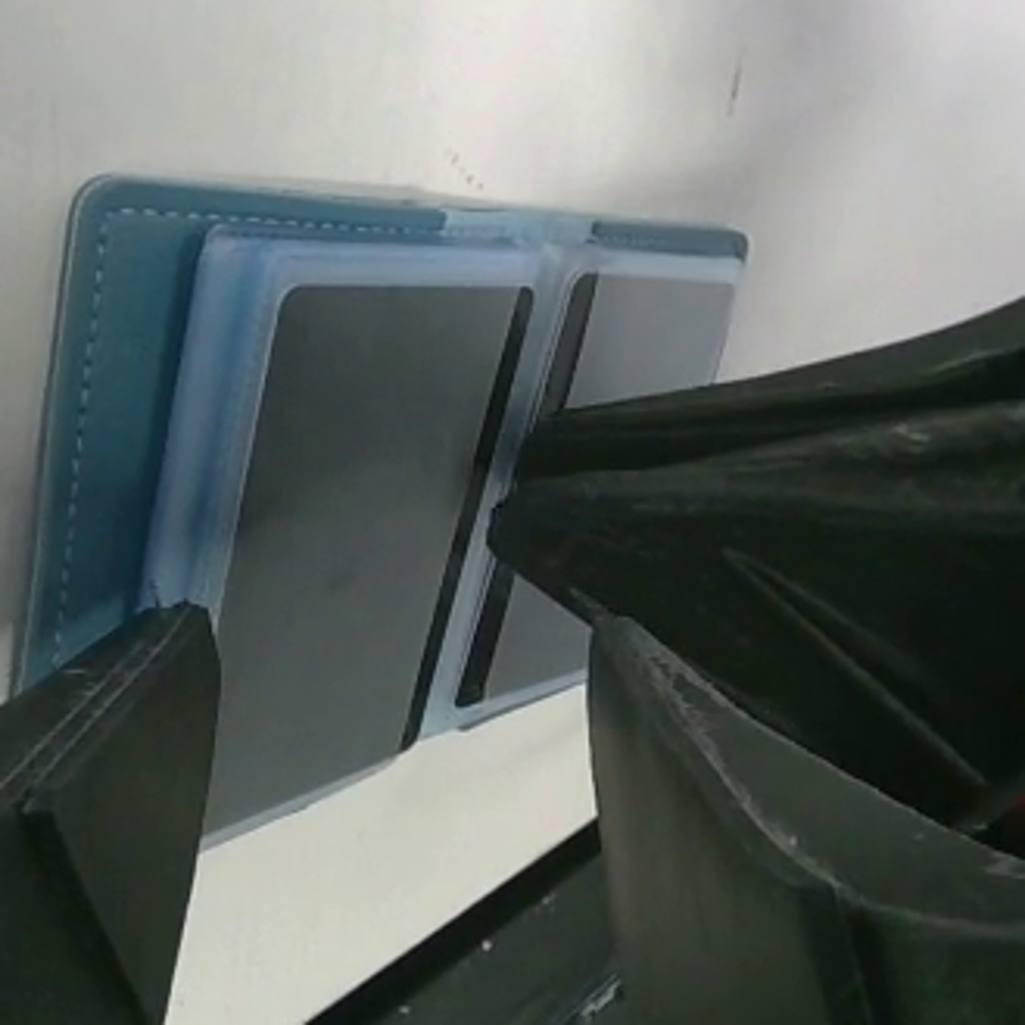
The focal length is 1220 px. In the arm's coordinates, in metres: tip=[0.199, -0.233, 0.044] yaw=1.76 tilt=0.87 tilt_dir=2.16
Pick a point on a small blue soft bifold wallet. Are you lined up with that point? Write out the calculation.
Small blue soft bifold wallet: pixel (300, 387)
Spot straight below the gripper: (245, 532)
Error right in the image ≈ 0.011 m
Error up in the image ≈ 0.017 m
Image right, in the arm's axes = (cos(yaw), sin(yaw)) = (cos(1.76), sin(1.76)) = (-0.188, 0.982)
Image up, in the arm's axes = (-sin(yaw), cos(yaw)) = (-0.982, -0.188)
Move = error right · image right + error up · image up = 0.011 · (-0.188, 0.982) + 0.017 · (-0.982, -0.188) = (-0.019, 0.008) m
New position = tip + move = (0.199, -0.233) + (-0.019, 0.008) = (0.180, -0.225) m
Length of the move = √((-0.019)² + 0.008²) = 0.021 m
Lined up (within 0.02 m)? 0.021 ≥ 0.02, so no
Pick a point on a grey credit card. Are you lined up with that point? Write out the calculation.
Grey credit card: pixel (390, 375)
Spot straight below the gripper: (245, 532)
Error right in the image ≈ 0.029 m
Error up in the image ≈ 0.013 m
Image right, in the arm's axes = (cos(yaw), sin(yaw)) = (cos(1.76), sin(1.76)) = (-0.188, 0.982)
Image up, in the arm's axes = (-sin(yaw), cos(yaw)) = (-0.982, -0.188)
Move = error right · image right + error up · image up = 0.029 · (-0.188, 0.982) + 0.013 · (-0.982, -0.188) = (-0.018, 0.026) m
New position = tip + move = (0.199, -0.233) + (-0.018, 0.026) = (0.181, -0.207) m
Length of the move = √((-0.018)² + 0.026²) = 0.032 m
Lined up (within 0.02 m)? 0.032 ≥ 0.02, so no
